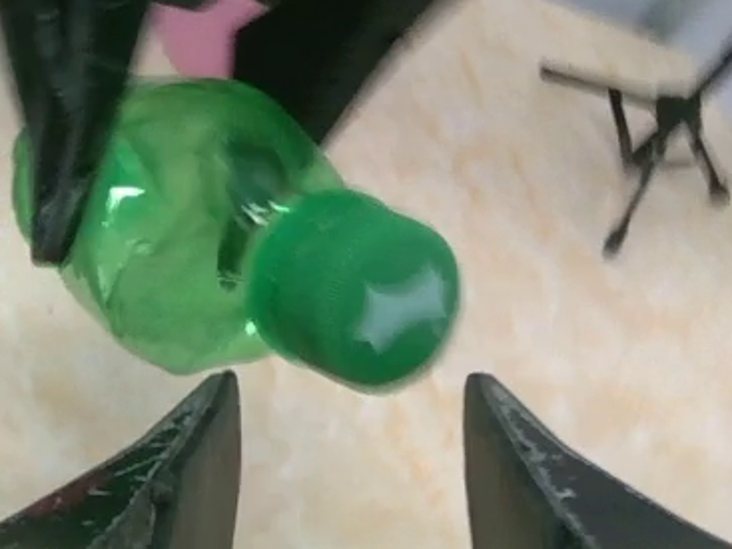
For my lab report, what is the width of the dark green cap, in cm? 3.5 cm
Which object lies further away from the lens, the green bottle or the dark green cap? the green bottle
